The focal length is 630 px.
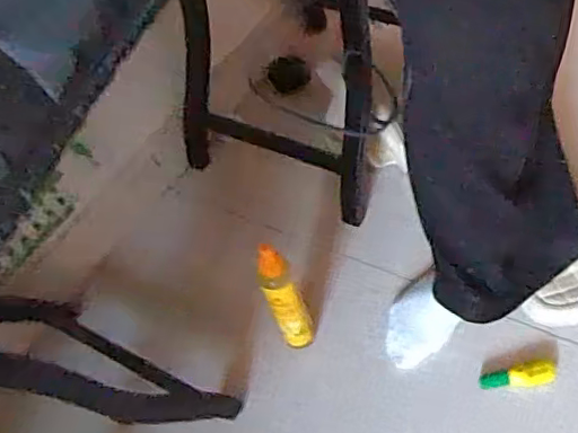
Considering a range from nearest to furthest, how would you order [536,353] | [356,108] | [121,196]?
[536,353], [356,108], [121,196]

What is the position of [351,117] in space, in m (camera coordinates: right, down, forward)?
(0.089, -0.136, 0.882)

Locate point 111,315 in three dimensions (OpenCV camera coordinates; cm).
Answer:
(-25.7, 14.8, 99.3)

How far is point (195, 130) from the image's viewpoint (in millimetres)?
1083

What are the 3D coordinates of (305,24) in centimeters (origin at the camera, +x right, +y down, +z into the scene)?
(3.3, -33.7, 114.1)

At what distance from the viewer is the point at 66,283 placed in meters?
0.94

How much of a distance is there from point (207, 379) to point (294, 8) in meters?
0.65

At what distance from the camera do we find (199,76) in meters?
1.05

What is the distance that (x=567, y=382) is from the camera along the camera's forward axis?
766mm

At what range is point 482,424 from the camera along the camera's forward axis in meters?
0.77

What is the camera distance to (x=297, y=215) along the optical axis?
3.655 feet

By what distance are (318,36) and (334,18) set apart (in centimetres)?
4.3

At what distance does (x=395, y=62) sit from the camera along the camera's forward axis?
84.8cm

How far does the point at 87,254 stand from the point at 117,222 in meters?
0.07

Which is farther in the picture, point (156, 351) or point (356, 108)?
point (156, 351)

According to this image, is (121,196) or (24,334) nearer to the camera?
(24,334)

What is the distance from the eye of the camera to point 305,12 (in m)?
1.14

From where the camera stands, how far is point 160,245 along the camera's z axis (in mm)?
1061

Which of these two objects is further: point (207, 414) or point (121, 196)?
point (121, 196)

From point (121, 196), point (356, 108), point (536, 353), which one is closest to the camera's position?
point (536, 353)

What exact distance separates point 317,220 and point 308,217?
0.02 metres

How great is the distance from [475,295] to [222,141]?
1.700 feet

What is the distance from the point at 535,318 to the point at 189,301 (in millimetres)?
561
